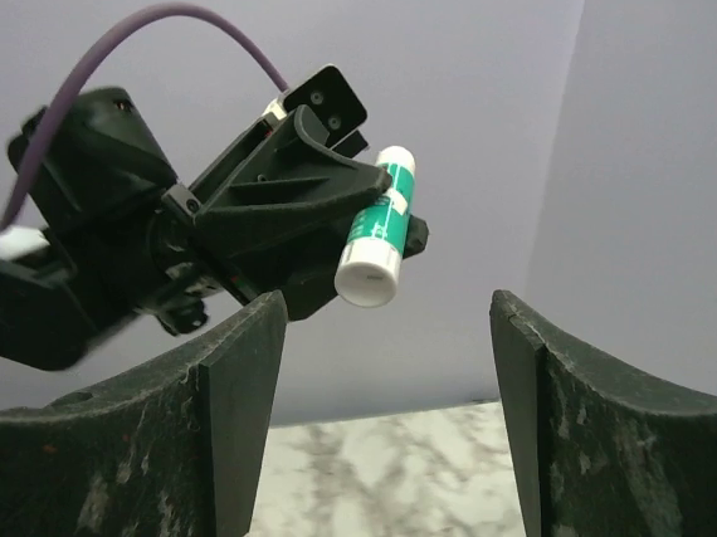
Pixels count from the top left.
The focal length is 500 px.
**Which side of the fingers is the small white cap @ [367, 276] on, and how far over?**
0.6 centimetres to the left

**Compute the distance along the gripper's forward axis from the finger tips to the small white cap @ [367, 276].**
approximately 0.6 centimetres

